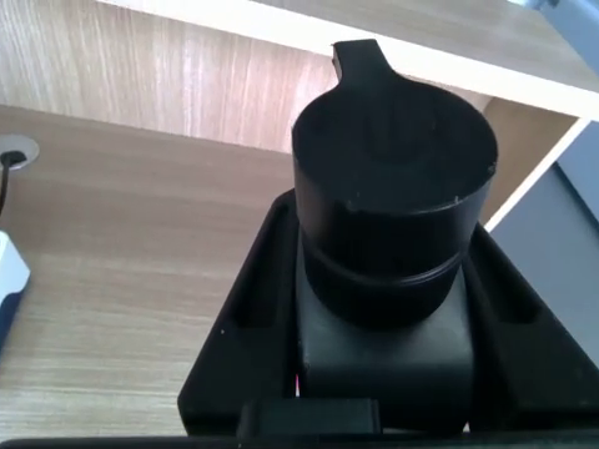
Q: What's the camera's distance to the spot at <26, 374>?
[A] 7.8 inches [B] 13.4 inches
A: [B]
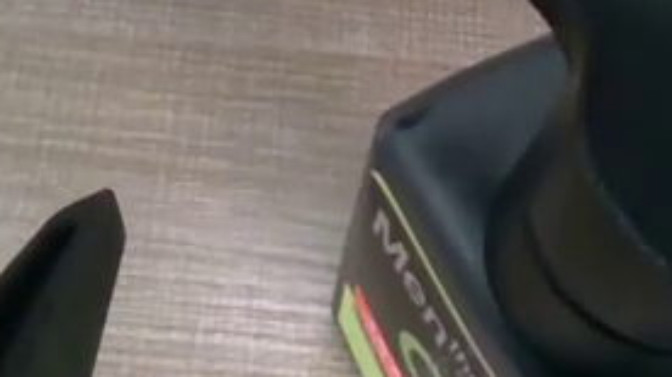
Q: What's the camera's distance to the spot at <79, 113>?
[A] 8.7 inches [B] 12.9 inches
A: [A]
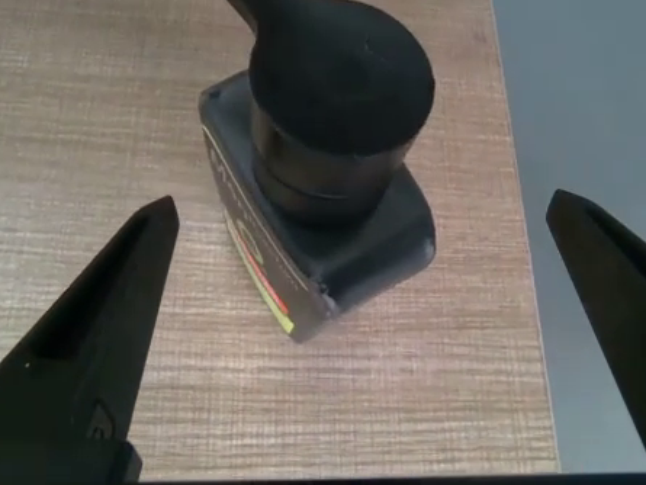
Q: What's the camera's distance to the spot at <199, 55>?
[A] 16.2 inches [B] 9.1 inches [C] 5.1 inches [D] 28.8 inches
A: [B]
